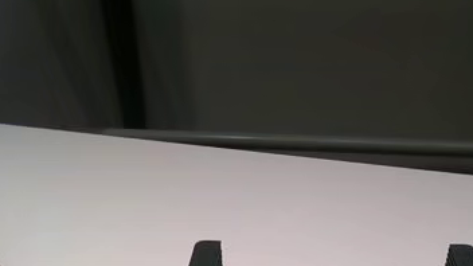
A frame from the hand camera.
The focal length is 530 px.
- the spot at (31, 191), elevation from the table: 0.000 m
